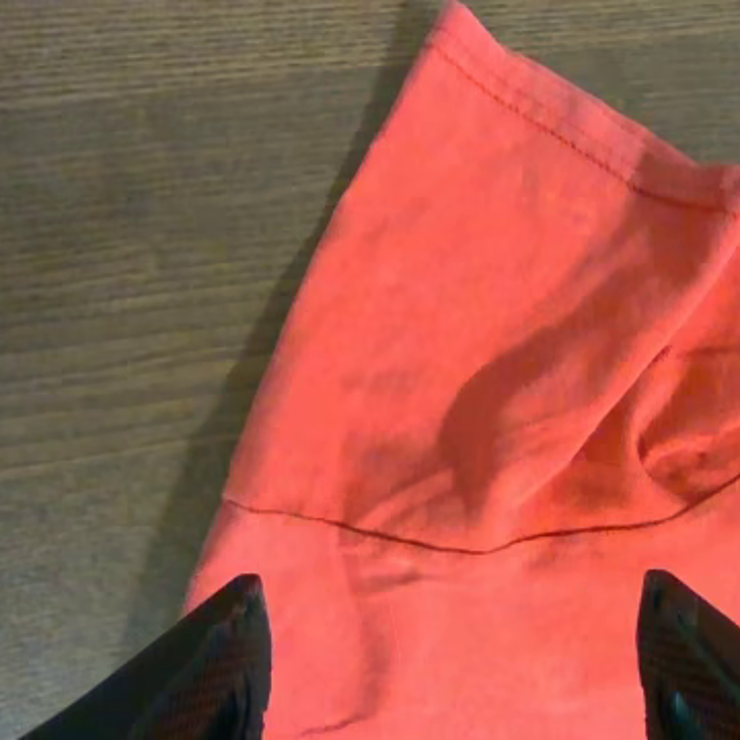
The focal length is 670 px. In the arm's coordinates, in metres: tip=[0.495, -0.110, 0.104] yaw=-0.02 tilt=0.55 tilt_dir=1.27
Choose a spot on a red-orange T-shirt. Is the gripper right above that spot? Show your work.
Red-orange T-shirt: at (560, 418)
Spot straight below the gripper: (392, 507)
Gap right in the picture ≈ 0.054 m
Gap up in the picture ≈ 0.028 m
Picture right, in the arm's axes = (cos(yaw), sin(yaw)) = (cos(-0.02), sin(-0.02)) = (1.000, -0.020)
Picture up, in the arm's axes = (-sin(yaw), cos(yaw)) = (0.020, 1.000)
Move = gap right × picture right + gap up × picture up = 0.054 × (1.000, -0.020) + 0.028 × (0.020, 1.000) = (0.055, 0.027) m
Goal = tip + move = (0.495, -0.110) + (0.055, 0.027) = (0.550, -0.083) m
Distance to move = √(0.055² + 0.027²) = 0.061 m
Lined up (within 0.02 m)? 0.061 ≥ 0.02, so no
